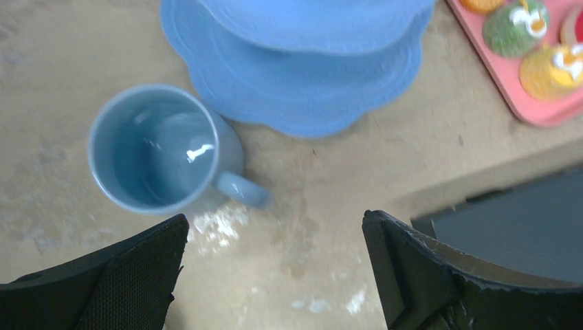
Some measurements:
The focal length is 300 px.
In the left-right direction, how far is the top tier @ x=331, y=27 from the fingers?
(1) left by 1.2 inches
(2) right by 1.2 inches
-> (2) right by 1.2 inches
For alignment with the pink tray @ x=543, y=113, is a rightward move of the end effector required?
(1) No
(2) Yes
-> (2) Yes
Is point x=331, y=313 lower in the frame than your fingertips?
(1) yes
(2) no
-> (1) yes
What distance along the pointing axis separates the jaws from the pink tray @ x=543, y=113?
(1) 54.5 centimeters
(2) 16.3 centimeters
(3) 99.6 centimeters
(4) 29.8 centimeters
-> (2) 16.3 centimeters
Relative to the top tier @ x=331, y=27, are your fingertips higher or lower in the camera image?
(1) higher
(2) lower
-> (2) lower
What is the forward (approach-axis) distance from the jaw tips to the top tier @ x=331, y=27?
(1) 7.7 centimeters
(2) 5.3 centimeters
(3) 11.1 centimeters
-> (3) 11.1 centimeters
